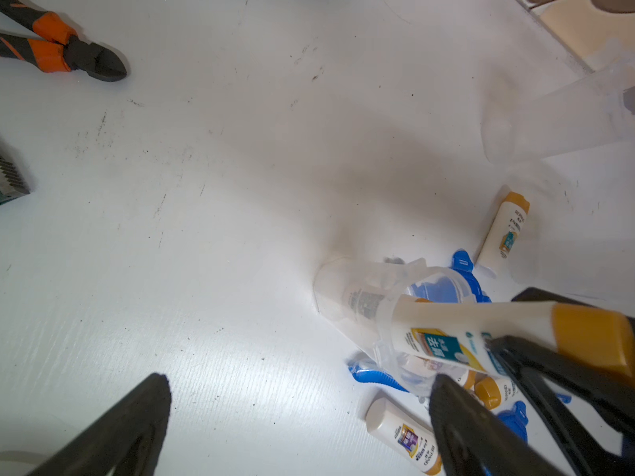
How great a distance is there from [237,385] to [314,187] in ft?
0.691

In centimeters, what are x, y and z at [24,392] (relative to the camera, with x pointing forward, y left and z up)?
(19.8, 23.8, -11.7)

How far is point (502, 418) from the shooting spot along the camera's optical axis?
1.350ft

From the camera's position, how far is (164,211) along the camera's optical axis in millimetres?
238

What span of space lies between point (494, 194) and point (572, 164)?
0.645ft

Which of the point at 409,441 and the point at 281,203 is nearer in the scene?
the point at 281,203

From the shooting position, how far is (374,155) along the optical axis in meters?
0.327

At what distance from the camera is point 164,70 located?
238 millimetres

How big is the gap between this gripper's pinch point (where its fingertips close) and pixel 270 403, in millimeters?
219

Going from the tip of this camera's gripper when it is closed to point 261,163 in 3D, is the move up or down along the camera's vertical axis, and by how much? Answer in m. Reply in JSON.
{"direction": "up", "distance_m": 0.123}

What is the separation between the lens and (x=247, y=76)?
0.268 metres

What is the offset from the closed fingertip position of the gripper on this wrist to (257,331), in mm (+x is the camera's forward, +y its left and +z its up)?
(177, 56, -40)

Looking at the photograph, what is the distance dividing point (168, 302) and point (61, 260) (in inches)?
3.57

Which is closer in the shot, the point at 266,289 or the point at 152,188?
the point at 152,188

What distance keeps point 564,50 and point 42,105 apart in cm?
71.7

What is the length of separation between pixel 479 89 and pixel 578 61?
0.819 ft

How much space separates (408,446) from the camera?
319 mm

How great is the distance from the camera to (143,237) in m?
0.231

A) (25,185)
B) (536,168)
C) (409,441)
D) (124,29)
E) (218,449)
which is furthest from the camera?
(536,168)

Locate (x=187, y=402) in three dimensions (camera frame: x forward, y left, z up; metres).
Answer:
(0.246, 0.125, -0.148)

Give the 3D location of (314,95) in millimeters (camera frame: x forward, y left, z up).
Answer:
(296, 5, 149)

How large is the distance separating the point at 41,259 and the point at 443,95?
0.471 meters

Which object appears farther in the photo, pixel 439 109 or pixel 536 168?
pixel 536 168

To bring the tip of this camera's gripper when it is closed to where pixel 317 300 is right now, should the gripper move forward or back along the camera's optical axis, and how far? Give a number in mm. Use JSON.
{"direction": "forward", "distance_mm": 193}

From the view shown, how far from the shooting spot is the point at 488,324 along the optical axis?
5.40 inches

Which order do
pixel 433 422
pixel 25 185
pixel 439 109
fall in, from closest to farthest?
pixel 433 422 < pixel 25 185 < pixel 439 109

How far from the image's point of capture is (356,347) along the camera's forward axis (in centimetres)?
31.8
